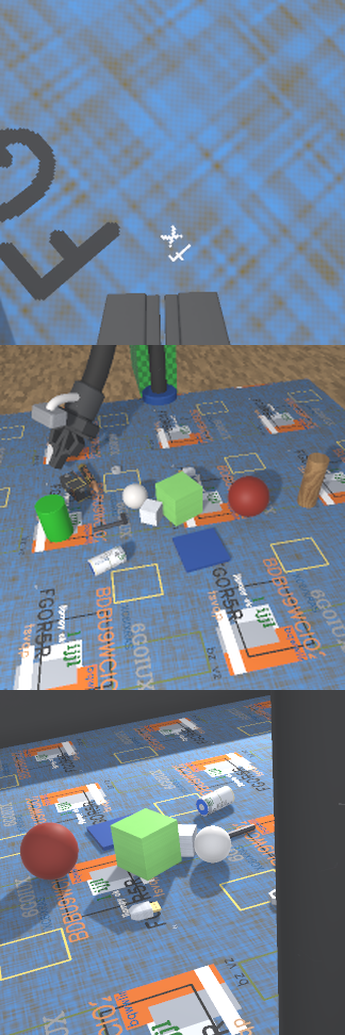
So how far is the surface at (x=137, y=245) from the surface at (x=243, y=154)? As the crow flies, the surface at (x=137, y=245) to the surface at (x=243, y=154) is 0.029 m.
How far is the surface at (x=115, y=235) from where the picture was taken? Measured from the camera, the surface at (x=115, y=235) is 0.125 m away.
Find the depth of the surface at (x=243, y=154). From where the picture was taken, the surface at (x=243, y=154) is about 0.136 m away.
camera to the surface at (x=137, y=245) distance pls Looking through the camera, the surface at (x=137, y=245) is about 0.126 m away.
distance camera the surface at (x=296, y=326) In this image, the depth of the surface at (x=296, y=326) is roughly 0.128 m.
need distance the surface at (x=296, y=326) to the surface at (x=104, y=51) The vector from the surface at (x=296, y=326) to the surface at (x=104, y=51) has a length of 0.066 m.
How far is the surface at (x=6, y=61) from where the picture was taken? Relative to the camera, the surface at (x=6, y=61) sits at a depth of 0.130 m.
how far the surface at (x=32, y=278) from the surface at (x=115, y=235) distance from the surface at (x=32, y=278) to the surface at (x=115, y=235) is roughly 0.017 m
